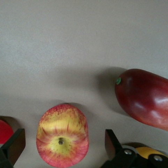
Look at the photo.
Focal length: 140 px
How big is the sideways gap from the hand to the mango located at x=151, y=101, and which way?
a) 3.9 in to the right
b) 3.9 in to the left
a
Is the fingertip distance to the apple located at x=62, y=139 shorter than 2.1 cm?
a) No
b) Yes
b
